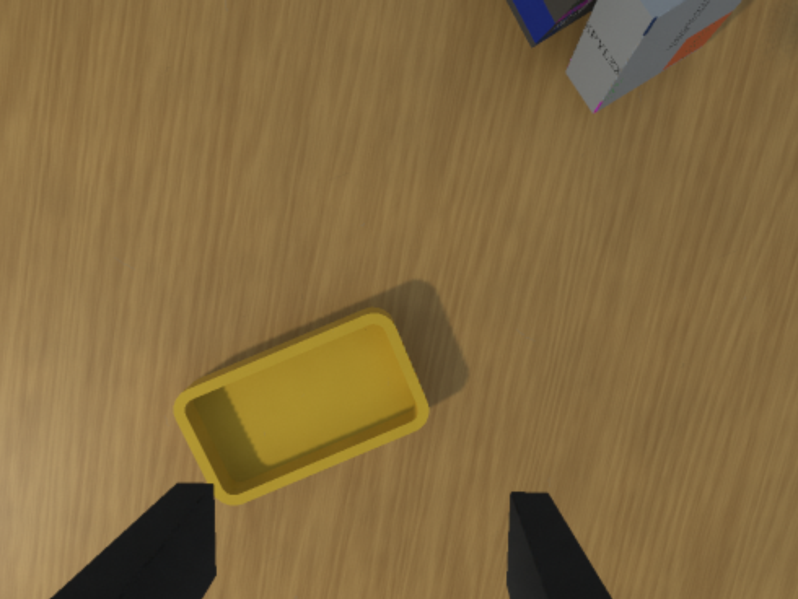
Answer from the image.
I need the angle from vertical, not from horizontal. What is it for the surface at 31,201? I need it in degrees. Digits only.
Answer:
90
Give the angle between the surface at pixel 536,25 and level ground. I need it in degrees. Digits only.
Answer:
90
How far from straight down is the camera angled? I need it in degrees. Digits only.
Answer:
8
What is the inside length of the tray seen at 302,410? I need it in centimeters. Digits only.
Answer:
10.0
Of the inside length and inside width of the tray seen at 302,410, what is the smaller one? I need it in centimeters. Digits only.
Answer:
5.1
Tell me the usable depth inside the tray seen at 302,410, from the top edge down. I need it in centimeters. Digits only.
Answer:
1.5
